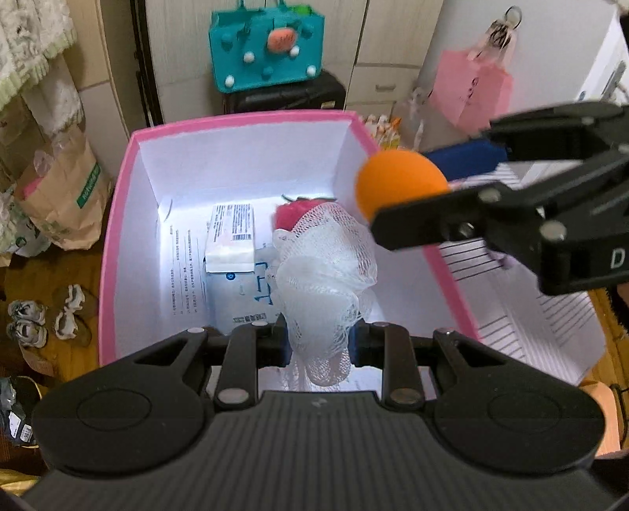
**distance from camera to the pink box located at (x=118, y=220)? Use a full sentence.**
The z-distance from the camera to the pink box located at (x=118, y=220) is 16.2cm.

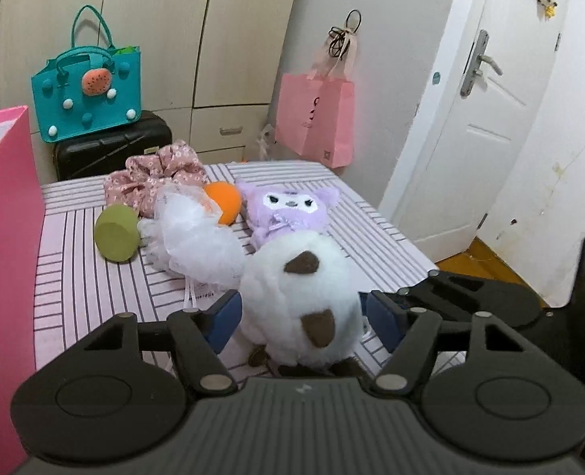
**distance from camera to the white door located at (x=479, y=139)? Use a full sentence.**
The z-distance from the camera to the white door located at (x=479, y=139) is 88.0cm.

